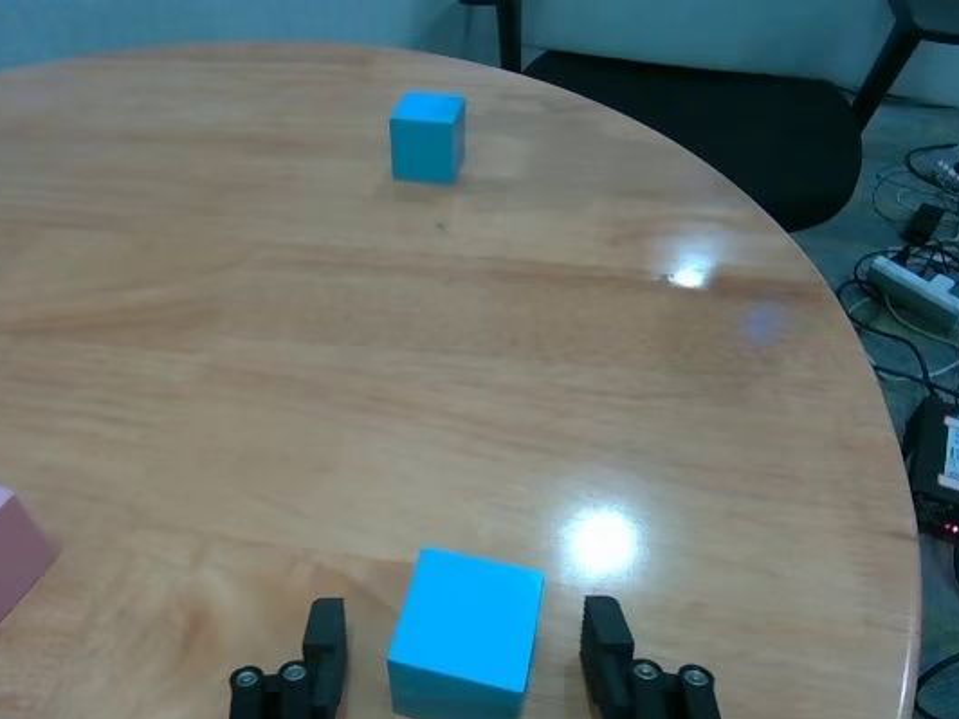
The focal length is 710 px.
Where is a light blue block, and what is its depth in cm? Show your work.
Location: (462, 647)
Edges: (397, 629), (531, 657)
Size in the image = sqrt((531 - 397)**2 + (657 - 629)**2) = 137 px
Real size ~ 2.9 cm
Depth = focal length * real size / size in the image = 710 * 2.9 / 137 = 15.0 cm
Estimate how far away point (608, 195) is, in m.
0.33
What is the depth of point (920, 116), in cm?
204.9
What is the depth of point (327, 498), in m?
0.22
